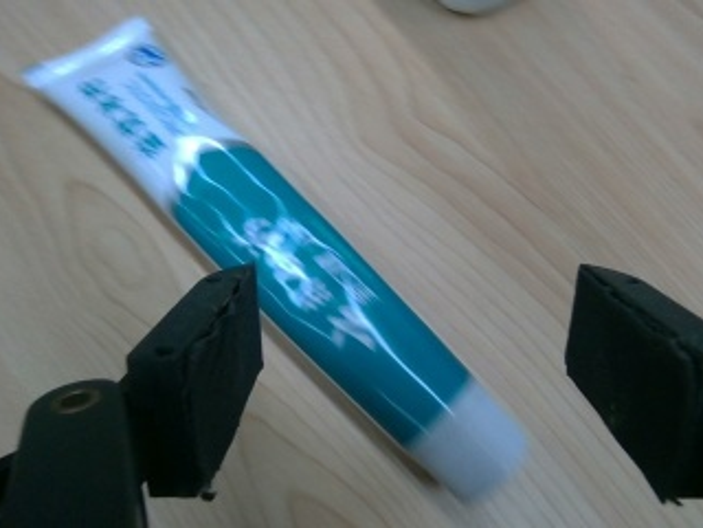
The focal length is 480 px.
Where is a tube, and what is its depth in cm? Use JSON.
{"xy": [293, 273], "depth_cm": 14.1}
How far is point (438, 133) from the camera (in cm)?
18.9
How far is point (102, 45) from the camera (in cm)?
17.0
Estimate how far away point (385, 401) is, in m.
0.135
